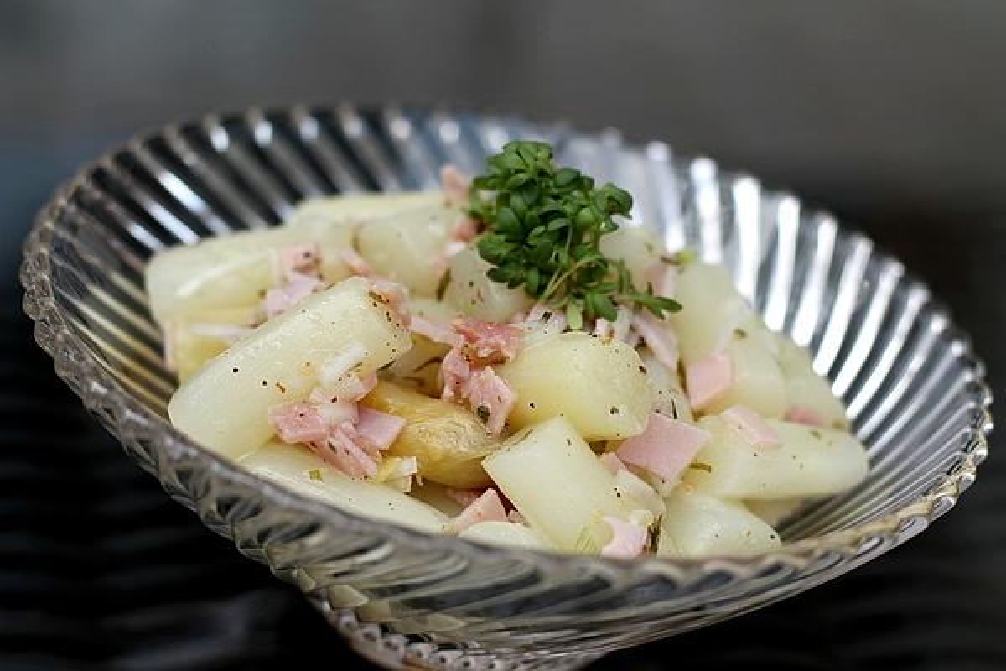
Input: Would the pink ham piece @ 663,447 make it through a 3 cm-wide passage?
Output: Yes.
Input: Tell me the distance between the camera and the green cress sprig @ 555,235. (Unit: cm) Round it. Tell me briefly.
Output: 35 cm.
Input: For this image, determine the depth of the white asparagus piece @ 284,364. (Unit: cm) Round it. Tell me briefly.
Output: It's 33 cm away.
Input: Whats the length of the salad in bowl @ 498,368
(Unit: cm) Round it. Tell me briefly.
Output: It measures roughly 12 cm.
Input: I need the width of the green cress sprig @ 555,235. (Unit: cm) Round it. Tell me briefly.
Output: 3 cm, roughly.
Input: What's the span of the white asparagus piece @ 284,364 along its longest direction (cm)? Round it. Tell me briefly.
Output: I'd put the white asparagus piece @ 284,364 at 4 cm.
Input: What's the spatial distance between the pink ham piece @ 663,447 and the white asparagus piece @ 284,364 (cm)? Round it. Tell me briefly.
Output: roughly 6 cm
